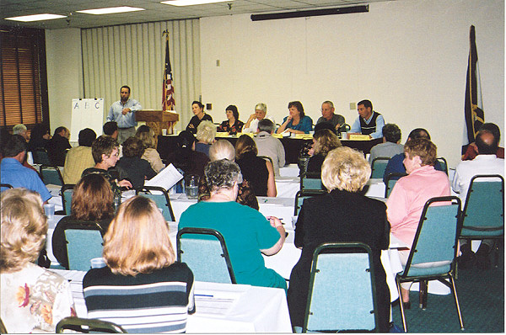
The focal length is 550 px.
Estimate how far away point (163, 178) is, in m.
4.727
